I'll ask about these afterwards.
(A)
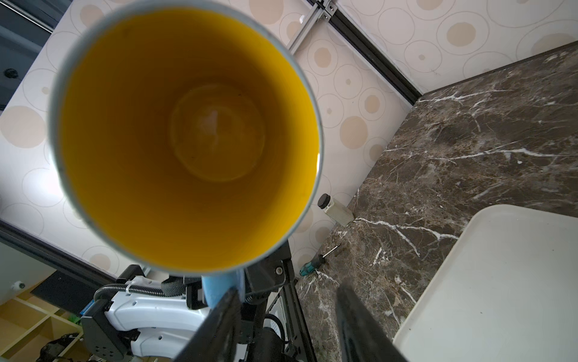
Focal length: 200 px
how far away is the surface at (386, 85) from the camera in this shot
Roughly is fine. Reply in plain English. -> It's about 71 centimetres away.
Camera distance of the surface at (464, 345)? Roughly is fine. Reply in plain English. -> Depth: 25 centimetres.
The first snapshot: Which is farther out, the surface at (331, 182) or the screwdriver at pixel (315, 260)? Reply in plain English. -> The surface at (331, 182) is deeper.
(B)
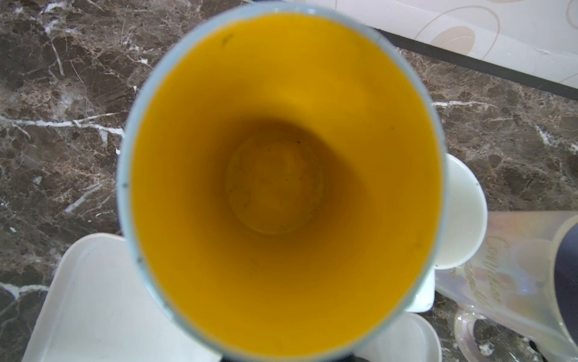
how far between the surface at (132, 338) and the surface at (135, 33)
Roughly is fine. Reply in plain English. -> They're about 32 centimetres apart.
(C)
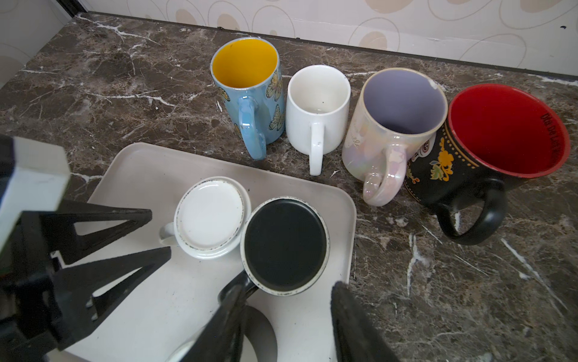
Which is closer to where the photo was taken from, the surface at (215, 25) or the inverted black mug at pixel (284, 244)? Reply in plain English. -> The closer one is the inverted black mug at pixel (284, 244).
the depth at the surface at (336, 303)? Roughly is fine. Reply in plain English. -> Looks like 8 centimetres.
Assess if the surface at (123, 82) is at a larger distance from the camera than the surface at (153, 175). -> yes
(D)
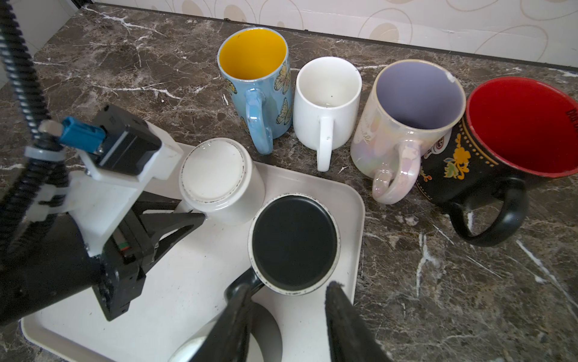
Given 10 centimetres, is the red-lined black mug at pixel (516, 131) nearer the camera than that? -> no
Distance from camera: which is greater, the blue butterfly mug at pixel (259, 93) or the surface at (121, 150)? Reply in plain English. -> My answer is the blue butterfly mug at pixel (259, 93).
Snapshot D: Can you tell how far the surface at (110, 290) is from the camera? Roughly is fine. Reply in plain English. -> I'd say 15 centimetres.
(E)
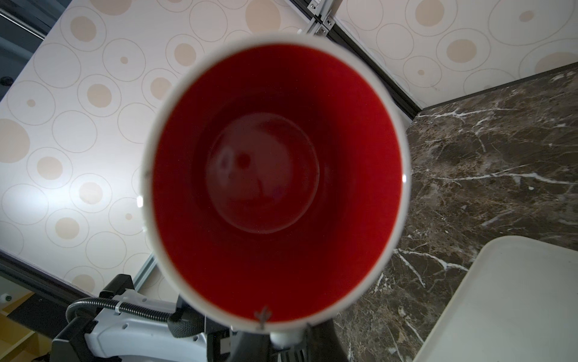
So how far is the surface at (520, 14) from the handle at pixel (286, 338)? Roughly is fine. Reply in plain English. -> Just about 59 centimetres.
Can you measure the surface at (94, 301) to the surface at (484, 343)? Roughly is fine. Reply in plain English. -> 49 centimetres or so.
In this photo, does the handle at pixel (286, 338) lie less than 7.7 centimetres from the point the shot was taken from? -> yes
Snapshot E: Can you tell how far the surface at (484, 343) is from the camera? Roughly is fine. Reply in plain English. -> 24 centimetres.
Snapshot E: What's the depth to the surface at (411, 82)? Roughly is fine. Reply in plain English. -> It's about 62 centimetres away.
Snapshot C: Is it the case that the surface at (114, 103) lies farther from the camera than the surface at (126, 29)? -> no
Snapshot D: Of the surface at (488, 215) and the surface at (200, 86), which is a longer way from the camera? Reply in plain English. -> Farther: the surface at (200, 86)
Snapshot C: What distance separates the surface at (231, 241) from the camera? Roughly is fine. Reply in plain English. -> Estimated at 20 centimetres.
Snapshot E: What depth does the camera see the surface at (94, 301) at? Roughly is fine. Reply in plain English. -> Approximately 26 centimetres.
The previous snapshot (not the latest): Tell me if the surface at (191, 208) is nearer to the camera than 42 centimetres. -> yes
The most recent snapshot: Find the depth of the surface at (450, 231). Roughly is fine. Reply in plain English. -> About 35 centimetres from the camera.
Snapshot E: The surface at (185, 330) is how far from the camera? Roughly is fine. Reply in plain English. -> It's roughly 21 centimetres from the lens.
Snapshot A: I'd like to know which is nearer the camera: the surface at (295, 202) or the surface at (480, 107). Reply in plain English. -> The surface at (295, 202), by the look of it.
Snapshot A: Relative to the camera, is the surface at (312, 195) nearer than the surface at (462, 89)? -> yes
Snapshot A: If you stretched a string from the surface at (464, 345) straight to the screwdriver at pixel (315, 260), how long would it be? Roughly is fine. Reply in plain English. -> Estimated: 38 centimetres.
